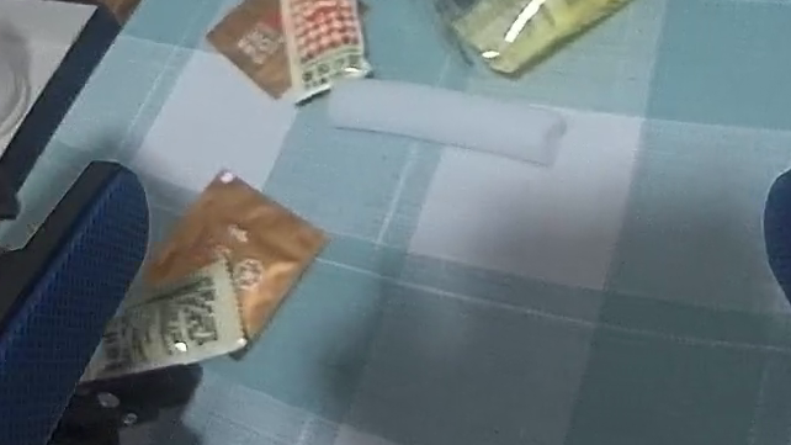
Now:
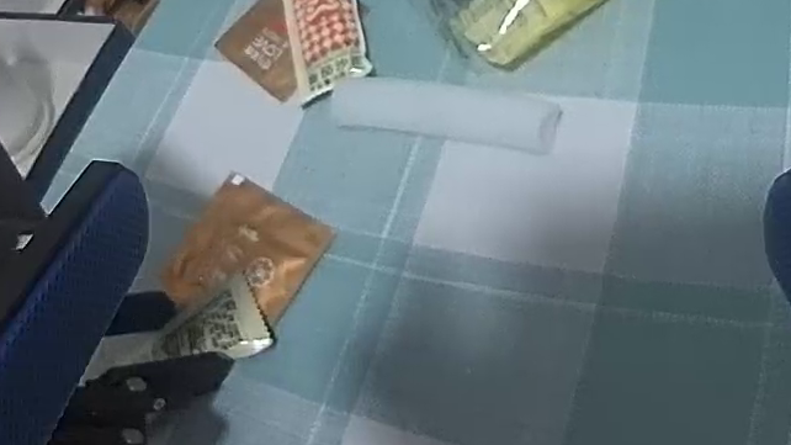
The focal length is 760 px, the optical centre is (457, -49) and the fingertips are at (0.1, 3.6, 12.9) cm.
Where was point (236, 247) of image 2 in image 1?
[225, 246]
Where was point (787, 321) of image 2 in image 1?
[788, 332]
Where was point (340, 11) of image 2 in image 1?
[339, 9]
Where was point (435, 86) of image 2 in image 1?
[435, 91]
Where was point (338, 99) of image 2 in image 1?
[334, 99]
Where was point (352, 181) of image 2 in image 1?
[347, 184]
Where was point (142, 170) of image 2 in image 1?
[127, 162]
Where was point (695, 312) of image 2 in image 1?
[696, 332]
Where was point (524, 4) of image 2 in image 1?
[532, 12]
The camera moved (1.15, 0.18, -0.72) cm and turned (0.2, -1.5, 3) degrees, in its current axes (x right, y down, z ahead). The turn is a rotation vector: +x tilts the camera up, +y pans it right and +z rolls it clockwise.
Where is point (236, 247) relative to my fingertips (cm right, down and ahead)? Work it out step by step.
In image 1: (225, 246)
Lens distortion: noticeable, but triangulation still works here
Without the rotation = (225, 246) rotated by (-0.2, 1.5, -3) degrees = (262, 258)
Disparity in x = 262 - 236 = 26 px
Pixels from centre = 262 - 457 = -195 px
Depth = (focal length * move right - pixels from centre * move ahead) / disparity = (760 * 1.15 - (-195) * (-0.72)) / 26 = (874 - 140.4) / 26 = 733.6 / 26 = 28.2 cm
Right of the camera ≈ -9.0 cm
Down from the camera ≈ 12.0 cm
From the fingertips = (right, down, depth) - fingertips = (-9.0, 12.0, 28.2) - (0.1, 3.6, 12.9) = (-9.1, 8.4, 15.3) cm
Between the fingers? no
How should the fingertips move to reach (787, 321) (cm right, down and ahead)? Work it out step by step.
In image 1: (788, 332)
Lens distortion: too large to triangulate
Depth by eye ≈ 19.9 cm
Right of the camera ≈ 10.2 cm
Down from the camera ≈ 11.4 cm
From the fingertips = (right, down, depth) - fingertips = (10.2, 11.4, 19.9) - (0.1, 3.6, 12.9) = (10.1, 7.8, 7.0) cm
Between the fingers? no
